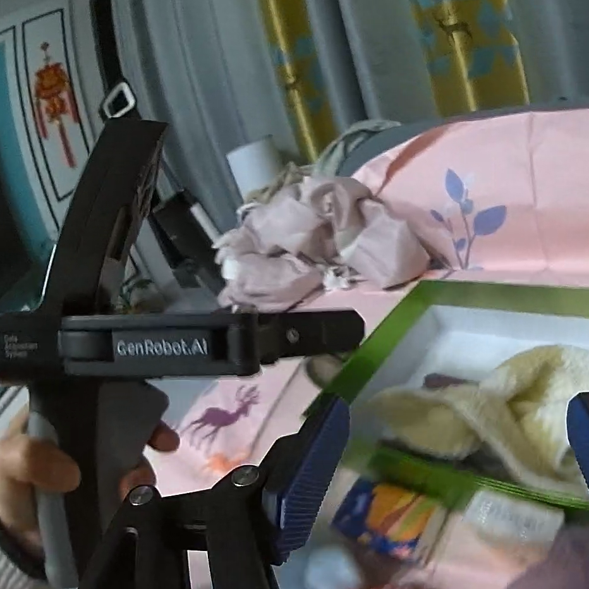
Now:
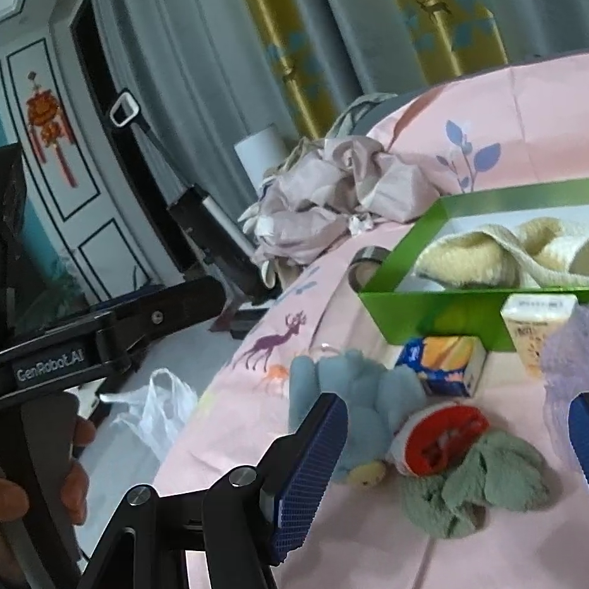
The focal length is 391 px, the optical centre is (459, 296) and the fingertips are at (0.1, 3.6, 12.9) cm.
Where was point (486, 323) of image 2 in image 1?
[450, 484]
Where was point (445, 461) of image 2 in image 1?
out of view
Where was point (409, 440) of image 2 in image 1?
out of view
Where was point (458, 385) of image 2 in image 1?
[406, 558]
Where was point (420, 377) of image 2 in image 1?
[360, 547]
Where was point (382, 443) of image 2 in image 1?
out of view
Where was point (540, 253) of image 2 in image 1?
[529, 416]
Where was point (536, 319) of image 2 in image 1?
[506, 540]
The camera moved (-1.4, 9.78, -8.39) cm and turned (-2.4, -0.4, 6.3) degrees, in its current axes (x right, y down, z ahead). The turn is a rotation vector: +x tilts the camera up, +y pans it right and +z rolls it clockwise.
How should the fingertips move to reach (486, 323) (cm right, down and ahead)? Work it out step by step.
In image 1: (450, 484)
Lens distortion: too large to triangulate
Depth by eye ≈ 32.5 cm
Right of the camera = (x − centre x) × depth / focal length = (486 − 459) × 32.5 / 391 = 2.2 cm
Down from the camera = (y − centre y) × depth / focal length = (323 − 296) × 32.5 / 391 = 2.2 cm
Offset = (right, down, depth) − fingertips = (2.2, 2.2, 32.5) − (0.1, 3.6, 12.9) = (2.1, -1.4, 19.6) cm
Between the fingers? no
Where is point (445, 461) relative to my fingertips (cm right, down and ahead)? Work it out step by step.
In image 1: out of view, so can't triangulate
Depth by eye ≈ 23.3 cm
Right of the camera ≈ -0.9 cm
Down from the camera ≈ 10.5 cm
Offset = (right, down, depth) − fingertips = (-0.9, 10.5, 23.3) − (0.1, 3.6, 12.9) = (-1.0, 6.9, 10.4) cm
Between the fingers? no
